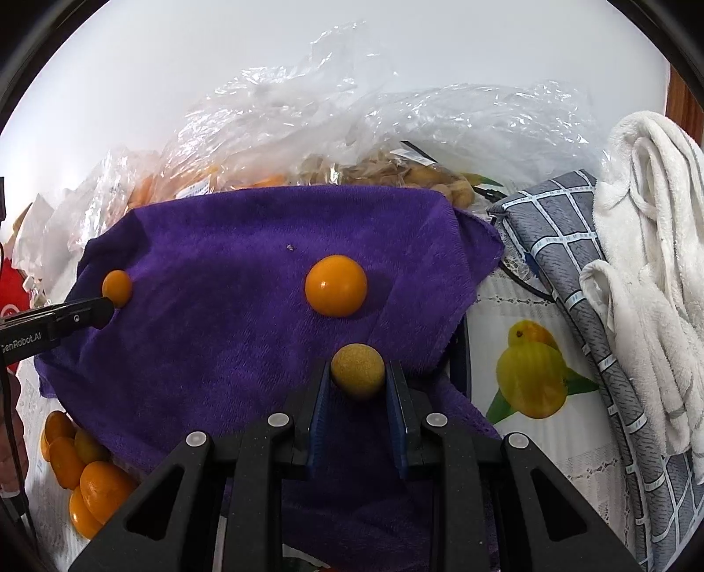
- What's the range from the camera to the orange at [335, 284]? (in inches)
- Roughly 5.5 in from the viewpoint.
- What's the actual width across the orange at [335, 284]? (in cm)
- Around 3.3 cm, I'd say.
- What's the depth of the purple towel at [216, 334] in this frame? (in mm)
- It's roughly 151 mm from the lens.
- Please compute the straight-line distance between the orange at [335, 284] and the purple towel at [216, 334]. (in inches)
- I get 3.3 in.
